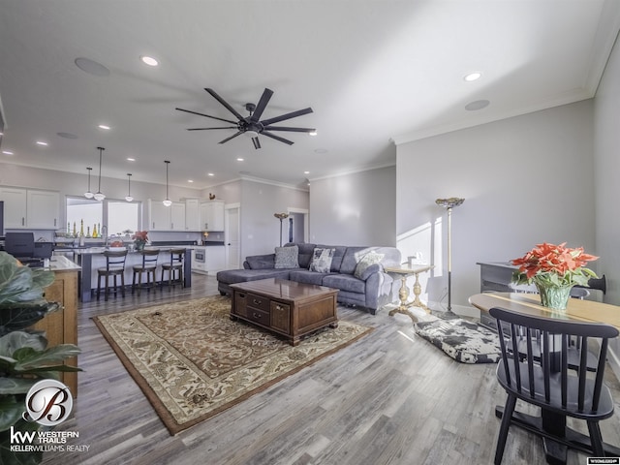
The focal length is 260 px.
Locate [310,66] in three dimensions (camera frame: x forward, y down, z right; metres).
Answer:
(2.73, -1.72, 0.01)

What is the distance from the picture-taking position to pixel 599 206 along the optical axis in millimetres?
2939

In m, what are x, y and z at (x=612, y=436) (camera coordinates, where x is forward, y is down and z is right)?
(1.62, 1.25, 1.86)

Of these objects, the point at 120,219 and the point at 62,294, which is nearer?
the point at 62,294

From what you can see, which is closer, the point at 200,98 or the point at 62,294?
the point at 62,294

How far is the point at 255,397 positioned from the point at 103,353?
1.83 m

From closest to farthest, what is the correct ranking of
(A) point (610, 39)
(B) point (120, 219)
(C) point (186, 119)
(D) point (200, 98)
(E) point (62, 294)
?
(E) point (62, 294)
(A) point (610, 39)
(D) point (200, 98)
(C) point (186, 119)
(B) point (120, 219)

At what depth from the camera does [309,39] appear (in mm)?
2355

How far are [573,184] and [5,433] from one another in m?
5.02

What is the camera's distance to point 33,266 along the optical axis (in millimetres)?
2734

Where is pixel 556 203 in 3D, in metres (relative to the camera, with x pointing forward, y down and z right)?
(3.39, -0.37, 3.16)

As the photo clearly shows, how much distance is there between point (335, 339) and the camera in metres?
3.06

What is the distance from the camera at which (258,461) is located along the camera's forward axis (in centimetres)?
144

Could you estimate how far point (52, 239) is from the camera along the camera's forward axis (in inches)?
258

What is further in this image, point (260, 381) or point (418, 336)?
point (418, 336)

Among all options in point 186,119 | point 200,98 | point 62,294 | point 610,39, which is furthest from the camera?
point 186,119

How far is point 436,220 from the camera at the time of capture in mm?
4344

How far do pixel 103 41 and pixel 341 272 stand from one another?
443 cm

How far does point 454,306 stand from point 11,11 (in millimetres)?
5794

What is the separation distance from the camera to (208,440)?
158cm

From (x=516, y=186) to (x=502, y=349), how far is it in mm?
3140

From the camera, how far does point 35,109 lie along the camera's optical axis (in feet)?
11.9

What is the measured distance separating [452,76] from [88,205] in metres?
8.72
